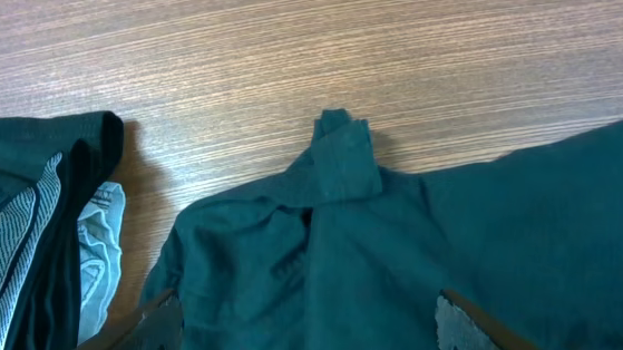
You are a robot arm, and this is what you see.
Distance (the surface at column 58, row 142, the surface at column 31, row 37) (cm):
14.4
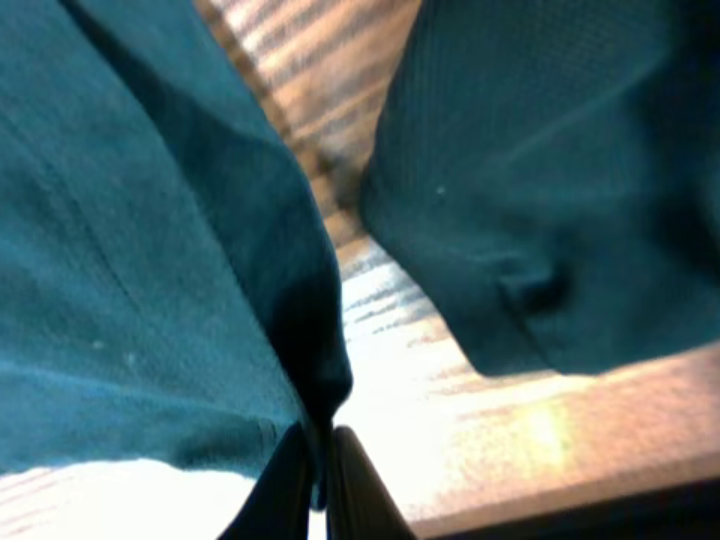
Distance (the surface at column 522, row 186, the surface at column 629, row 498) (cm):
15.1
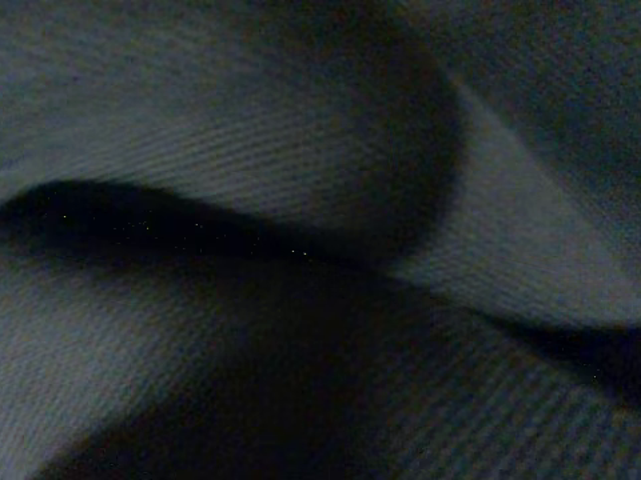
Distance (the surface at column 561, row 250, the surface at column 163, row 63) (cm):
7.3
